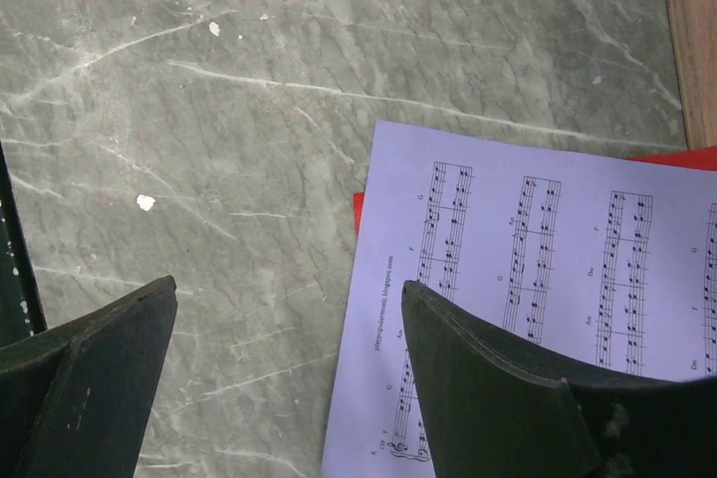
I want to know the distance between the gripper fingertips and the white page. Report lengths in cm.
=> 22.1 cm
